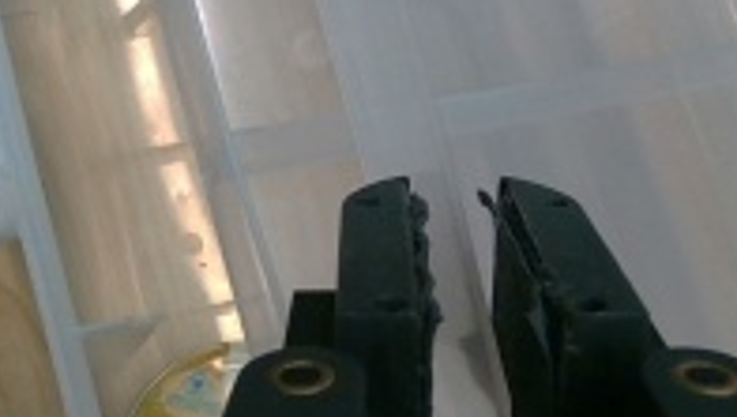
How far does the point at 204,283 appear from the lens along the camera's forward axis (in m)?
0.265

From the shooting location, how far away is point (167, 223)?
0.873ft

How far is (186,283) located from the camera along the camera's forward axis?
0.863 ft

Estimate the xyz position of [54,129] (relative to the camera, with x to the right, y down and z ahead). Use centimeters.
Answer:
(-10.0, -2.5, 26.1)

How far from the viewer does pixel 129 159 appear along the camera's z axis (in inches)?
10.53

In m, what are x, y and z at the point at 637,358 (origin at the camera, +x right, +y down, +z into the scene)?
(0.024, 0.014, 0.074)

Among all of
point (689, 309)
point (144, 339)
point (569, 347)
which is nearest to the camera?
point (569, 347)

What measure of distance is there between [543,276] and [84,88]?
0.722 feet

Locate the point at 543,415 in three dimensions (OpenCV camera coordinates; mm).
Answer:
(17, 20, 77)

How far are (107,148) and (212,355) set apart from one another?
3.13 inches

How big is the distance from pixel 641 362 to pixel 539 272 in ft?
0.049

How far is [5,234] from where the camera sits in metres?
0.166

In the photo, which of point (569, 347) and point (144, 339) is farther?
point (144, 339)

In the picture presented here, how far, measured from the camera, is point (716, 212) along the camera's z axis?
0.685 ft

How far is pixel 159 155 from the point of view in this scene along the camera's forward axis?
0.271 meters

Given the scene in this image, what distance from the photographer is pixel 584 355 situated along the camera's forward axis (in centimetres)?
7.4

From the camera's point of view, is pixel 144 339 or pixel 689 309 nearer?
pixel 689 309

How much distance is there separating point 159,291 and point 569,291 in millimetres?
201

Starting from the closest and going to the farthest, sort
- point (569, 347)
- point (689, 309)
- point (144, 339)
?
point (569, 347)
point (689, 309)
point (144, 339)

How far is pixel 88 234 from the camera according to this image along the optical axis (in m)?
0.257

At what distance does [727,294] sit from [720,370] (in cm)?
14.9
